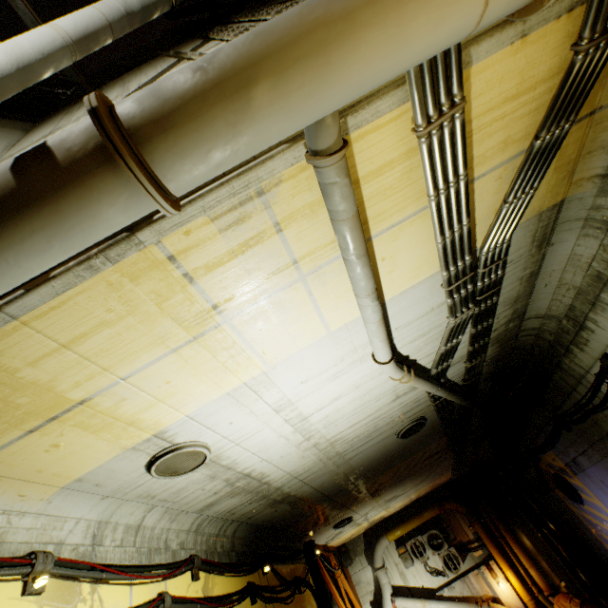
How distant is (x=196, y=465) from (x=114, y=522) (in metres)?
1.43

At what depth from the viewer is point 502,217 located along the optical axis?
3523 mm

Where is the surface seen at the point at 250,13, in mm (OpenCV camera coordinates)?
(-1281, -6929, 7258)

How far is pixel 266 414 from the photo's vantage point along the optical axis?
4508 mm

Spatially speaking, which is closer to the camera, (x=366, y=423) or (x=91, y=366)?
(x=91, y=366)

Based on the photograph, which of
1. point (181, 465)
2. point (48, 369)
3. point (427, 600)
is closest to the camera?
point (48, 369)

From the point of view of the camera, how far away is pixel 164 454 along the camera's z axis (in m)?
4.03

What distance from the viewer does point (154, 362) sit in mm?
3047

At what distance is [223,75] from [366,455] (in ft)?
26.4

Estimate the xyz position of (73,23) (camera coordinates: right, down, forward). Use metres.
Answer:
(-3.67, -4.48, 4.85)

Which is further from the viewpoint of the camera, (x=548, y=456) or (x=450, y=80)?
(x=548, y=456)

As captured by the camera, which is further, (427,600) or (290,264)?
(427,600)

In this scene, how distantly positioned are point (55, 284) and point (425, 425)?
7827 mm

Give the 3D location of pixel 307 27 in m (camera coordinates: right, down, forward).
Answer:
(0.02, -1.32, 1.44)

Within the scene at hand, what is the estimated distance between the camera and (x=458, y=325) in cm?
471

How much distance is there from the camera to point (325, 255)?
9.89ft

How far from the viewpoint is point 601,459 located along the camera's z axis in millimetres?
6617

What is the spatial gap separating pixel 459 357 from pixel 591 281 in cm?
233

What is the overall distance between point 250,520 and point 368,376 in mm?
5182

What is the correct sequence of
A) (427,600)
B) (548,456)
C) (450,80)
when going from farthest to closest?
(427,600) > (548,456) > (450,80)

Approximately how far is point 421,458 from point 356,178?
33.4 ft

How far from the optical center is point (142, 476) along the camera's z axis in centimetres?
429

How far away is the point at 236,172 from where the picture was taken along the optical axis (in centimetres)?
224
